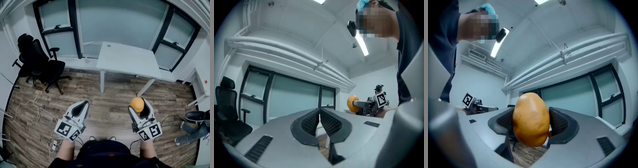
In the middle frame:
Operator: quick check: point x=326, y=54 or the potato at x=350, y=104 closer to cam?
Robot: the potato at x=350, y=104
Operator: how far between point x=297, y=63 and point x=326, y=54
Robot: 5.2 feet
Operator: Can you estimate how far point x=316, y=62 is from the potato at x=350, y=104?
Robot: 3.6 feet
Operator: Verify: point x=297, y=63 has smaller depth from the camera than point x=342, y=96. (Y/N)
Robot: Y
